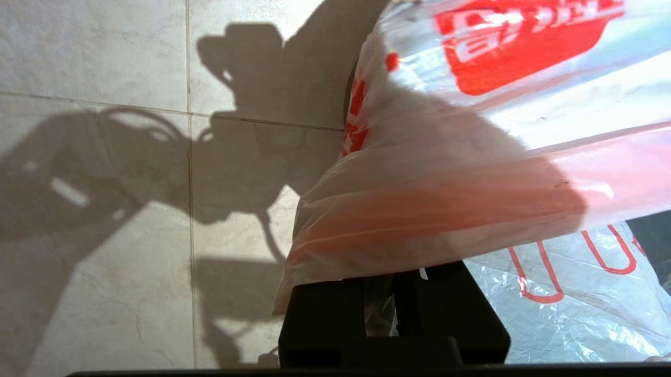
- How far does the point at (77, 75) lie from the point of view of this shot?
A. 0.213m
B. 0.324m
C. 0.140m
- B
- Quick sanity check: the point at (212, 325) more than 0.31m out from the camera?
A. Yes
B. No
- A
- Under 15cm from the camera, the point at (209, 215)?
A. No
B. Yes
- A
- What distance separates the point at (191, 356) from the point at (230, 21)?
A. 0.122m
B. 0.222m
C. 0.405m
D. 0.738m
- C
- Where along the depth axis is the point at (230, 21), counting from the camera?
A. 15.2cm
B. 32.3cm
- B
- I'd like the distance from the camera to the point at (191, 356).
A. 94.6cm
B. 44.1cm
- B
